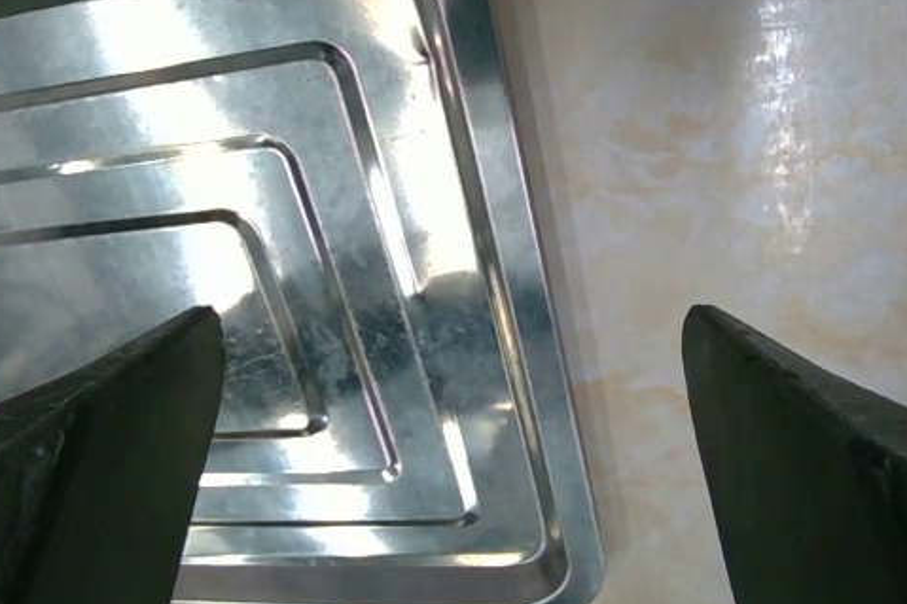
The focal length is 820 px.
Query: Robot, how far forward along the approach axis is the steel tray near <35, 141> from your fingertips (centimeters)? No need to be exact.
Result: 9 cm
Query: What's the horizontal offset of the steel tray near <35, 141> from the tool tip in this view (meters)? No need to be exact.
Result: Left: 0.13 m
